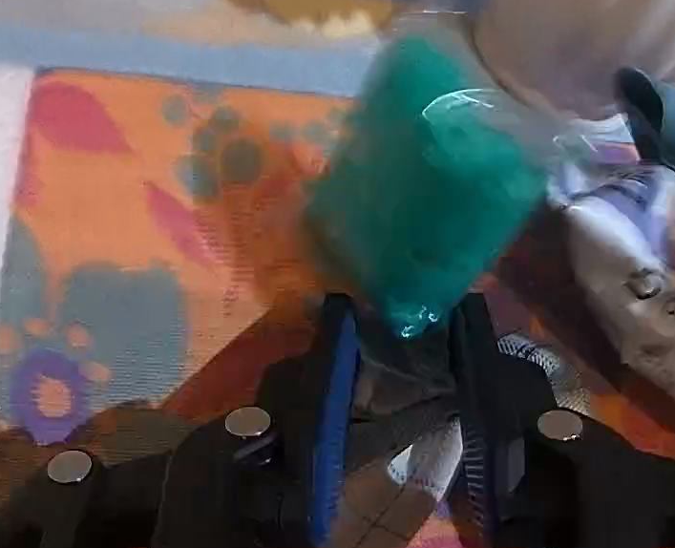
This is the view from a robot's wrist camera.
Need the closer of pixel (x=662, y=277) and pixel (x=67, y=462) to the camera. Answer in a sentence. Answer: Pixel (x=67, y=462) sits closer.
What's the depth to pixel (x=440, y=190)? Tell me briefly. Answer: Roughly 0.095 m from the viewpoint.
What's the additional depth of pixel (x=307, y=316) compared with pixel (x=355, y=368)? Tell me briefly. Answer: Close to 0.029 m.
